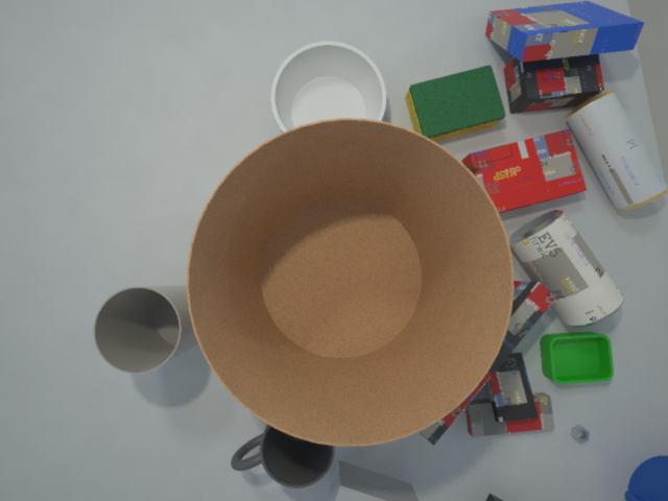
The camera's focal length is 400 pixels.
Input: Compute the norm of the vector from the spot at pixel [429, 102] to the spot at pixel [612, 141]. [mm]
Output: 209
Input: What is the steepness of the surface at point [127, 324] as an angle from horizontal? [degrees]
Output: 90
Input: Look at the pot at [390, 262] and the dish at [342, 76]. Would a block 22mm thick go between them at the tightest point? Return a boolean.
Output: true
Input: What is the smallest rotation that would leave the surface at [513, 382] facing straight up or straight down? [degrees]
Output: 18
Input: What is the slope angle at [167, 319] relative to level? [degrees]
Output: 0
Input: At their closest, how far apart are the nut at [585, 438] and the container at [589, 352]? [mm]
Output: 55
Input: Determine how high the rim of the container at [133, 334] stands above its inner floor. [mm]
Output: 121
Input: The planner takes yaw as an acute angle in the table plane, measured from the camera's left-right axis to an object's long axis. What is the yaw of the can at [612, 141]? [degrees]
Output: 62
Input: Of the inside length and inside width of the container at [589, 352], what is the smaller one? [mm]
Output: 47
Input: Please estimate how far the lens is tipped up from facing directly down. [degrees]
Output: 4
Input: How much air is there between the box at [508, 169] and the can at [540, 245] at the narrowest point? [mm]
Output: 13
